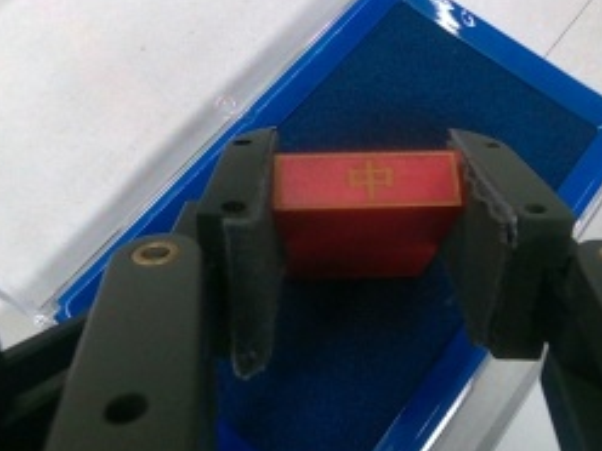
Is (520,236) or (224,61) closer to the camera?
(520,236)

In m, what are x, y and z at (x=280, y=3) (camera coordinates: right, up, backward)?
(-0.006, 0.071, -0.168)

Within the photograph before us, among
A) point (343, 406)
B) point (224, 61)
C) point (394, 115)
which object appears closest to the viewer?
point (343, 406)

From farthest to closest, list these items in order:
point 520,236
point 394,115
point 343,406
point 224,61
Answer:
point 224,61 → point 394,115 → point 343,406 → point 520,236

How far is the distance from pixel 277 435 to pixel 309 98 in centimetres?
8.4

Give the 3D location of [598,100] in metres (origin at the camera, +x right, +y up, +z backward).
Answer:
(0.079, 0.033, -0.136)

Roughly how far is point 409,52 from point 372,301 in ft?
0.233

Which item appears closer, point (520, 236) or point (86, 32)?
point (520, 236)

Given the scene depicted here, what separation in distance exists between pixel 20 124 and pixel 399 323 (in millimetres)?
121

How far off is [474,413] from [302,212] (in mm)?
77

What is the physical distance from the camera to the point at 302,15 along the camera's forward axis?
0.166m

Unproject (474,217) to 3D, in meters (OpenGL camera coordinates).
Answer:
(0.027, 0.001, -0.081)

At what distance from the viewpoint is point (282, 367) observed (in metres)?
0.117

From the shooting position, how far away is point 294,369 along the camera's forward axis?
11.7cm

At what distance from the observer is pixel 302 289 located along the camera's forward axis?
0.123m

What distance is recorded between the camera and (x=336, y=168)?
0.082 m

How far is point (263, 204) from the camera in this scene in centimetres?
7.6

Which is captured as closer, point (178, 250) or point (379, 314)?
point (178, 250)

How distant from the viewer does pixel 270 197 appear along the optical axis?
0.081 metres

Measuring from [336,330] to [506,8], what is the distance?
0.120 m

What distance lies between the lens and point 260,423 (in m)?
0.113

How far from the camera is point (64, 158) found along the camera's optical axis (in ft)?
0.496
